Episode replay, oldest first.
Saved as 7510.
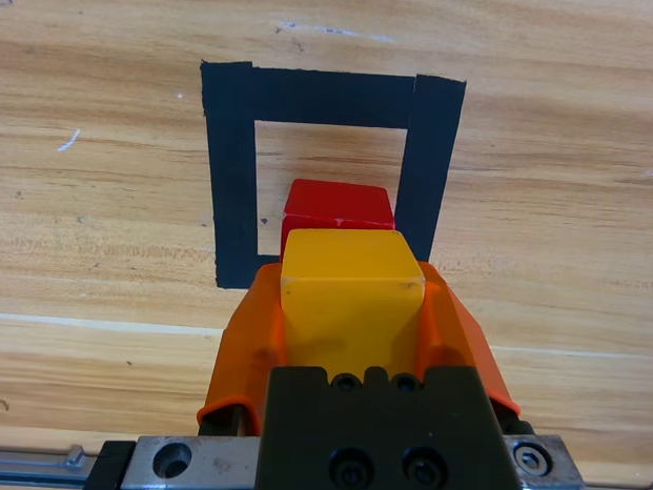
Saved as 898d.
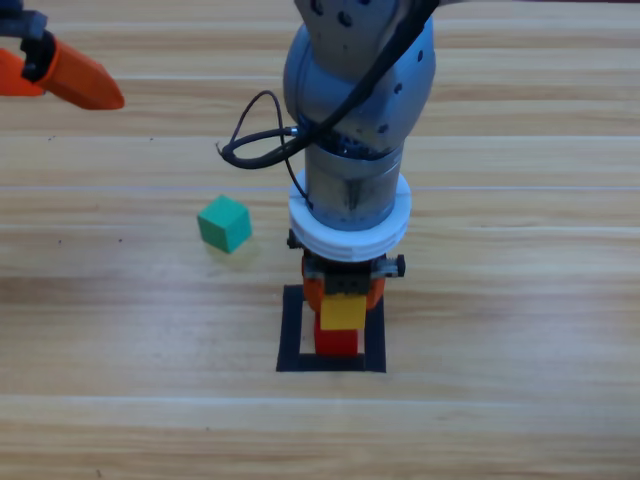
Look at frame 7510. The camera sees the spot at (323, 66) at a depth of 15.8 cm.
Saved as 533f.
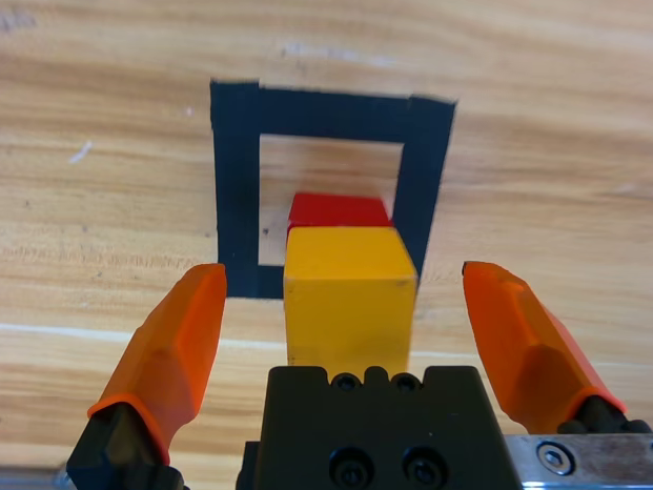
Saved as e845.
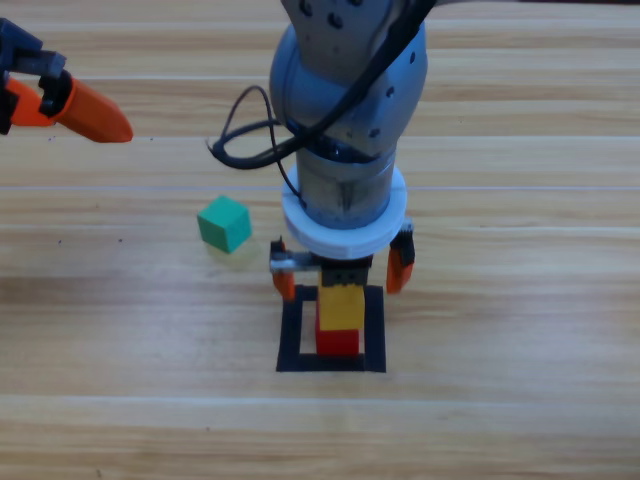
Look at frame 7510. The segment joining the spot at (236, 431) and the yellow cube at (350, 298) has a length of 4.7 cm.
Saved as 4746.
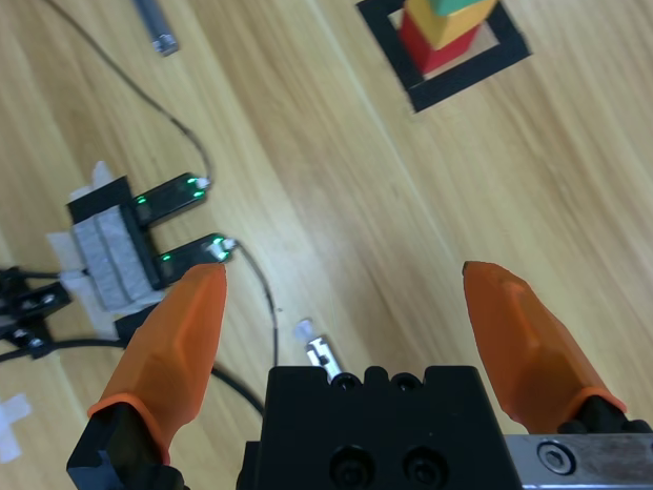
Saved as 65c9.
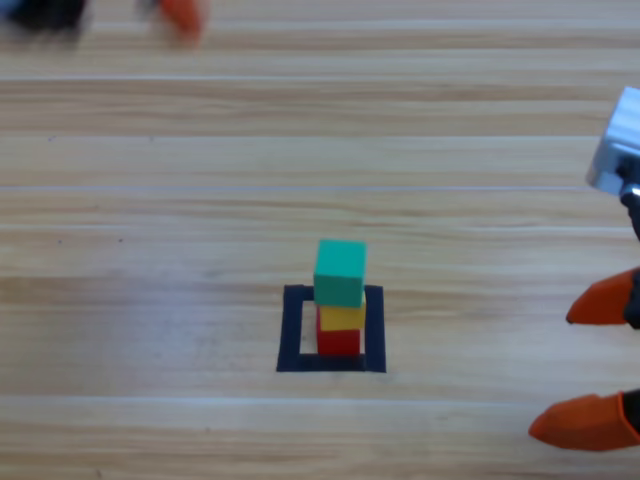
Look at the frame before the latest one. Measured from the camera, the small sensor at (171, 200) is 31.9 cm away.
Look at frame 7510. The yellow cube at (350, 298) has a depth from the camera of 11.5 cm.
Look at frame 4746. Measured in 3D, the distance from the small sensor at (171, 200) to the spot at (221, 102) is 8.9 cm.
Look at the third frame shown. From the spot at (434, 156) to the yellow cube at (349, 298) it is 9.5 cm.
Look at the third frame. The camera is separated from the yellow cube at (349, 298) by 11.6 cm.
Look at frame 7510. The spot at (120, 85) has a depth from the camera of 16.4 cm.
